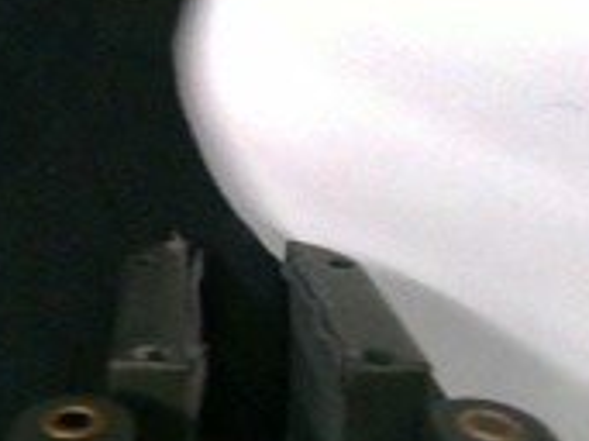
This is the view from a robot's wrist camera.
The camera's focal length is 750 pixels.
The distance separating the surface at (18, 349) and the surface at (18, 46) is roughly 6.7 centimetres.
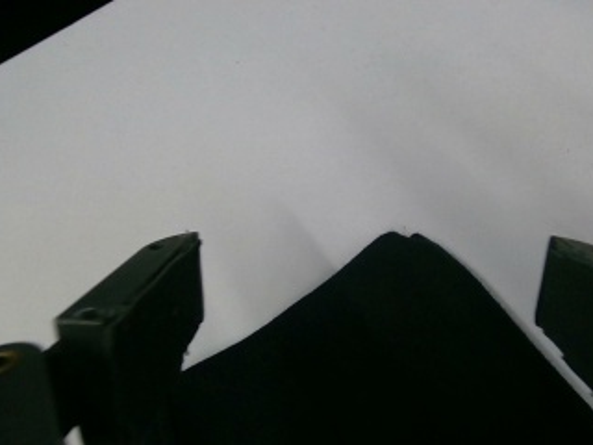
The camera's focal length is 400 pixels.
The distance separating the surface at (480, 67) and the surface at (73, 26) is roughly 21.7 centimetres.
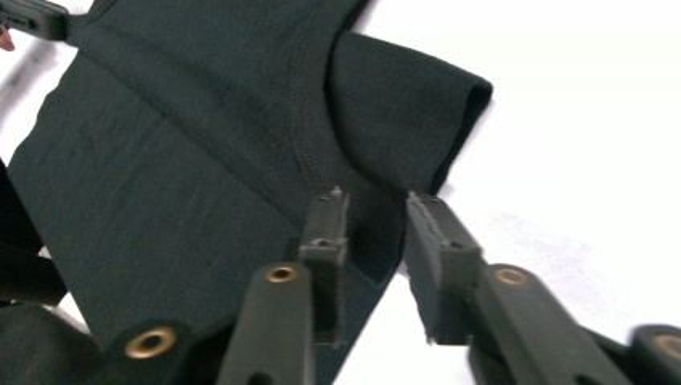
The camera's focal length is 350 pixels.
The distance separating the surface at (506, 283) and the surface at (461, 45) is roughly 10.6 centimetres.
